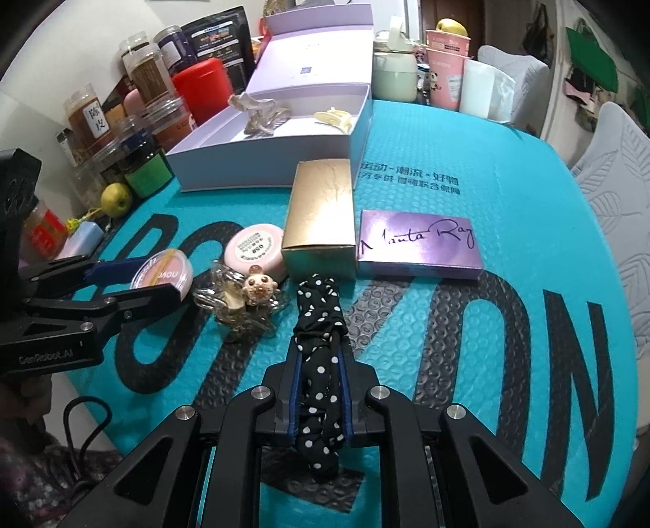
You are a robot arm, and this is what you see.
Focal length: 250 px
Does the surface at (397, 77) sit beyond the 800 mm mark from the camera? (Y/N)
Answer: N.
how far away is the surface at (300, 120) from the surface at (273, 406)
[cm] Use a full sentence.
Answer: Between the surface at (273, 406) and the surface at (300, 120), the distance is 41.4 cm.
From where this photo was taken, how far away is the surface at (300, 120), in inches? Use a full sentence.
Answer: Relative to the camera, the surface at (300, 120) sits at a depth of 14.0 in.
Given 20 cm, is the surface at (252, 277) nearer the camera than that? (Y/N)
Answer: Y.
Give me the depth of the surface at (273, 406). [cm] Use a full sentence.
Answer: Along the camera's viewing axis, the surface at (273, 406) is 7.3 cm out.
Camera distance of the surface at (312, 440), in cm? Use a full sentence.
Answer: The camera is separated from the surface at (312, 440) by 8.1 cm.
